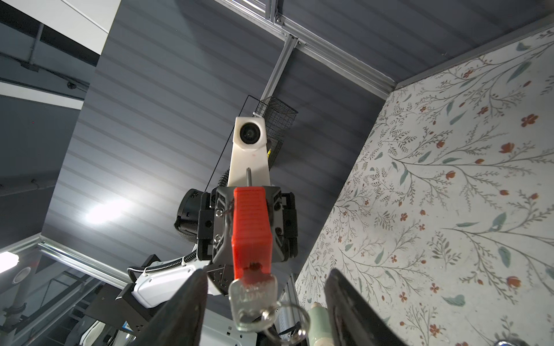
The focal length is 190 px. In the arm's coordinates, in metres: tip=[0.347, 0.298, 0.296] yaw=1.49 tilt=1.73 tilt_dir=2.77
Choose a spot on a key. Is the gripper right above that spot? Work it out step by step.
Key: at (252, 295)
Going straight down, the gripper lands at: (265, 279)
Gap right in the picture ~ -0.007 m
Gap up in the picture ~ -0.006 m
Picture right, in the arm's axes = (cos(yaw), sin(yaw)) = (cos(1.49), sin(1.49)) = (0.081, 0.997)
Picture up, in the arm's axes = (-sin(yaw), cos(yaw)) = (-0.997, 0.081)
Move = gap right * picture right + gap up * picture up = -0.007 * (0.081, 0.997) + (-0.006) * (-0.997, 0.081) = (0.005, -0.007) m
Target = tip + move = (0.347, 0.298) + (0.005, -0.007) = (0.352, 0.291) m
Distance to move = sqrt(0.005**2 + (-0.007)**2) = 0.009 m
Lined up (within 0.02 m)? 0.009 < 0.02, so yes
